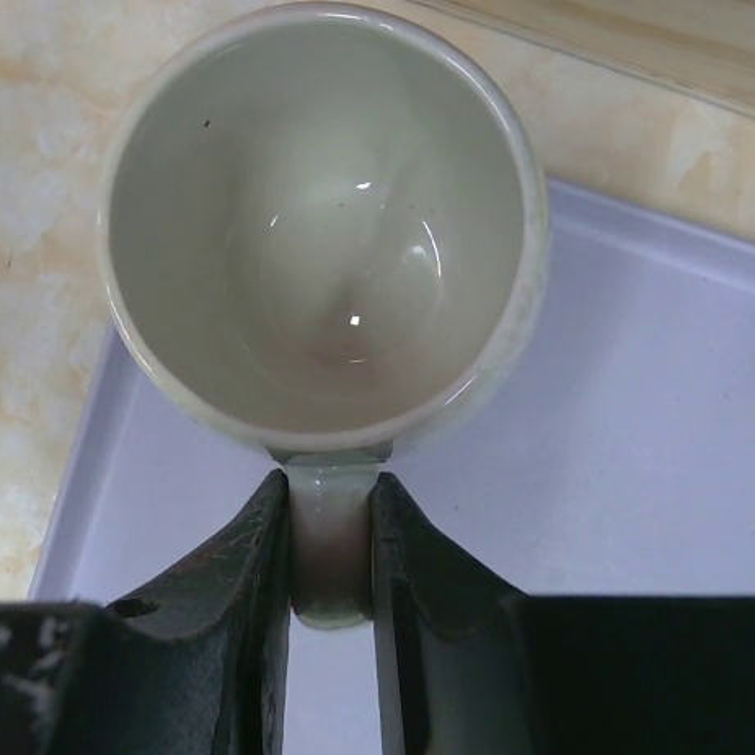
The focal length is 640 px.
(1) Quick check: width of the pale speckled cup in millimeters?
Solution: 75mm
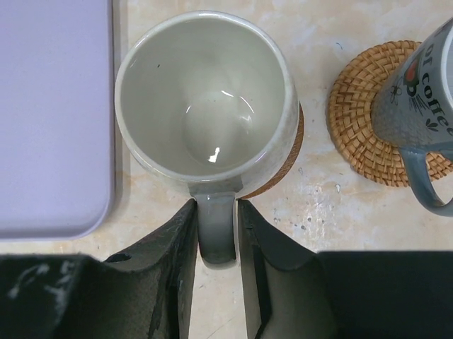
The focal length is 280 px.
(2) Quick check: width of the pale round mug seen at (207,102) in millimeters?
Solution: 74mm
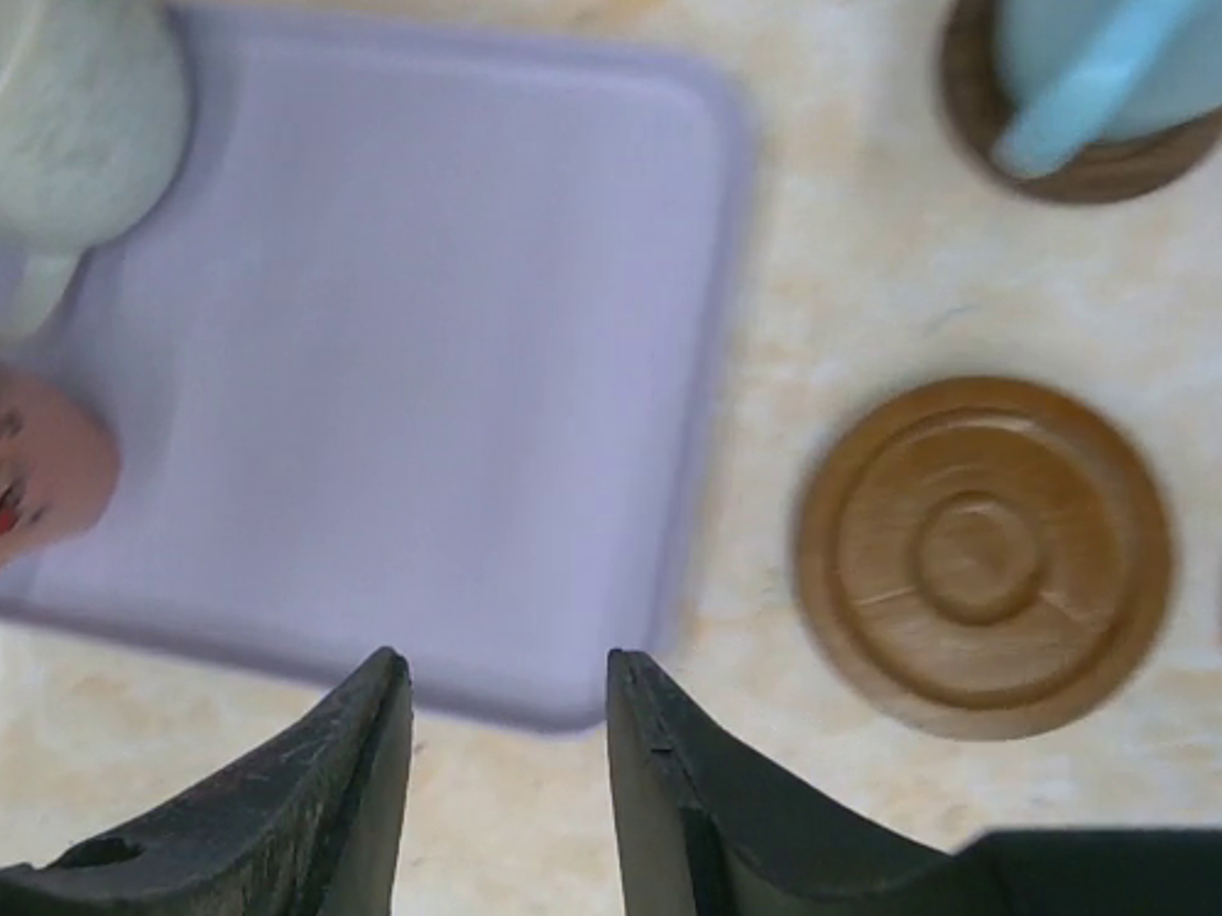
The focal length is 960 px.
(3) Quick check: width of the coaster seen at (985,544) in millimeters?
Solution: 108mm
